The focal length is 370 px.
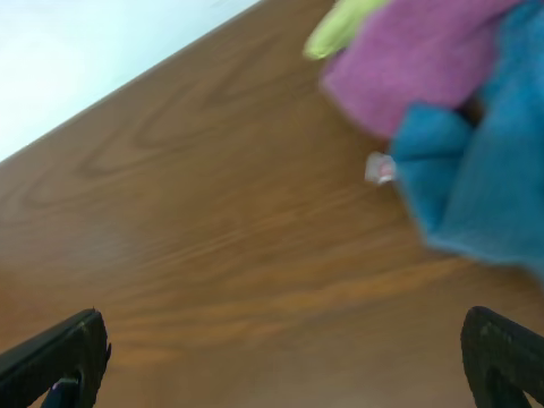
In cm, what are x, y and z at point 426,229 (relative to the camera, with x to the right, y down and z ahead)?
(9.5, 1.6, 22.3)

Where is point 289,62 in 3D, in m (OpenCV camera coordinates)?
(0.017, -0.137, 0.355)

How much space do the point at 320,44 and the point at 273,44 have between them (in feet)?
0.281

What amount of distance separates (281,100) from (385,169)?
0.127 meters

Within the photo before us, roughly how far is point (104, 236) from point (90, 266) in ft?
0.115

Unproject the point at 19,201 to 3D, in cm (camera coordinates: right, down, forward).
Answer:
(-34.7, -0.4, 50.8)

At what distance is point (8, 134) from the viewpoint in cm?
54.8

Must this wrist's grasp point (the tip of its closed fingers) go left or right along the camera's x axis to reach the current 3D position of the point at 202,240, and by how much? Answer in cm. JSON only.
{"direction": "left", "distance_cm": 6.4}

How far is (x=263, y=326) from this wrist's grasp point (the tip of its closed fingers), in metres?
0.190

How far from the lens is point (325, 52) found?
0.305 metres

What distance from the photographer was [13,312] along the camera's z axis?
43.0 centimetres

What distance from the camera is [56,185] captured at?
0.478 meters

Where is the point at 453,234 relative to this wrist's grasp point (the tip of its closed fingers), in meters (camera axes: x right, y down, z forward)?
(0.102, -0.017, 0.112)

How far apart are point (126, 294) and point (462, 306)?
0.289 m

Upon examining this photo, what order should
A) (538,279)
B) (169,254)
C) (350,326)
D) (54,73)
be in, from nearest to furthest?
(538,279)
(350,326)
(169,254)
(54,73)

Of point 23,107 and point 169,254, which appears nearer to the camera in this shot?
point 169,254

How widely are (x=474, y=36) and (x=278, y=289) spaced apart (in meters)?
0.214

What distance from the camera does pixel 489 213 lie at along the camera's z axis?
19.5 centimetres

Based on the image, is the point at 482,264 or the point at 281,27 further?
the point at 281,27

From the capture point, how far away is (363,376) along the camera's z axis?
0.760ft

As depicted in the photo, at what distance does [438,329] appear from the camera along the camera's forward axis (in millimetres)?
221

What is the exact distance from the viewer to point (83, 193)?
44.3 centimetres

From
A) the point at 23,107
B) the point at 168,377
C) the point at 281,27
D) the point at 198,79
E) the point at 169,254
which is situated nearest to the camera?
the point at 168,377

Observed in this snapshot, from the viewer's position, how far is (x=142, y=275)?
351 millimetres

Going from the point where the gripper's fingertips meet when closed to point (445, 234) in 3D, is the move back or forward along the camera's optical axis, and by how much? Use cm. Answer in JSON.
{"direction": "forward", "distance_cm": 11.6}

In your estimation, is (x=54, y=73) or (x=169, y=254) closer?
(x=169, y=254)
